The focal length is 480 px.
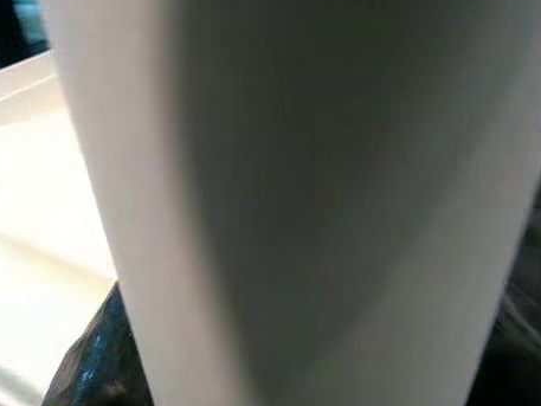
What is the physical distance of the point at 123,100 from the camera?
6.9 cm

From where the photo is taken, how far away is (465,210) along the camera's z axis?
0.062 meters

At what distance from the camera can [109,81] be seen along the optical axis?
73 mm

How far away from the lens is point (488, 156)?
0.065 m

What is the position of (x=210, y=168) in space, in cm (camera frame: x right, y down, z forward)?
(-0.7, -0.4, 5.7)

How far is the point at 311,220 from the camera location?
5.4cm

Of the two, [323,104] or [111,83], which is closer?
[323,104]

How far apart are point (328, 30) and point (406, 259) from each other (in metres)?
0.028

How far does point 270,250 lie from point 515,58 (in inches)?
1.78

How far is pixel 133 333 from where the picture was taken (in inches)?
2.57

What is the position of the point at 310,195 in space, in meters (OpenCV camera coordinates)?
(0.004, -0.001, 0.053)

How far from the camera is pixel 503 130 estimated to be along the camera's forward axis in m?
0.068

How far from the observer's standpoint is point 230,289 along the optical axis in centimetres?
5.8

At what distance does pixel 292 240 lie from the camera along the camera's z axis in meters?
0.055

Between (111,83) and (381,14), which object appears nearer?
(381,14)

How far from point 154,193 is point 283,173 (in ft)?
0.067

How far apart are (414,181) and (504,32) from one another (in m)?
0.027

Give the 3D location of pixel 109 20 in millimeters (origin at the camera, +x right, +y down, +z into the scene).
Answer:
(-25, -28, 71)

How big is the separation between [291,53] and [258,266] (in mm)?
24

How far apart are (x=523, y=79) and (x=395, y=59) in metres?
0.031
